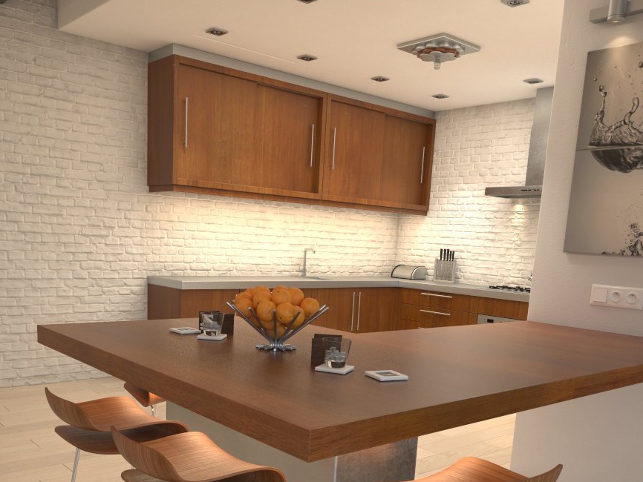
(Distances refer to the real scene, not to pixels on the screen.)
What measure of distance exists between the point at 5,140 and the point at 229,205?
2082mm

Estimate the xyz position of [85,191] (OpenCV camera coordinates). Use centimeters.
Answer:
(-197, -40, 552)

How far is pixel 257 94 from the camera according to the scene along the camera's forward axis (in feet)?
20.3

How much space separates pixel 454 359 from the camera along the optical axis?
89.4 inches

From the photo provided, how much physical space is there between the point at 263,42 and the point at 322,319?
2.60 metres

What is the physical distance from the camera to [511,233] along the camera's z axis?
694cm

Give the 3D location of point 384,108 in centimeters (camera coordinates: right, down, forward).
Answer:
(65, -136, 720)

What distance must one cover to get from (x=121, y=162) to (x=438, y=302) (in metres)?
3.41

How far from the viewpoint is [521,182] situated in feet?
22.6

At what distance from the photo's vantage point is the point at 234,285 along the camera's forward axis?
19.0 feet

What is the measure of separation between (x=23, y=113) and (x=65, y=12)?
812mm

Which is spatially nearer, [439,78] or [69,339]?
[69,339]

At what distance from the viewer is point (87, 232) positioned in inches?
218

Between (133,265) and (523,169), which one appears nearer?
(133,265)

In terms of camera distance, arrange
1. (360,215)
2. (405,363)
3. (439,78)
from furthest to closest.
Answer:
1. (360,215)
2. (439,78)
3. (405,363)

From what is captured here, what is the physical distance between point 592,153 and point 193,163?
3.34 meters

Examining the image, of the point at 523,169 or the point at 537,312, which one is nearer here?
the point at 537,312

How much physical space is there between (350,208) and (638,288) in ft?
13.0

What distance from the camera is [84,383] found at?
5.40 m

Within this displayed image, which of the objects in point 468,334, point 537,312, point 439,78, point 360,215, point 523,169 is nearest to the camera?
point 468,334

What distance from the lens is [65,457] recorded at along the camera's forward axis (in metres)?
3.55

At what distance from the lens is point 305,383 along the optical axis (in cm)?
174

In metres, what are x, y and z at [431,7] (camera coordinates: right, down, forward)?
(0.70, -1.47, 4.52)
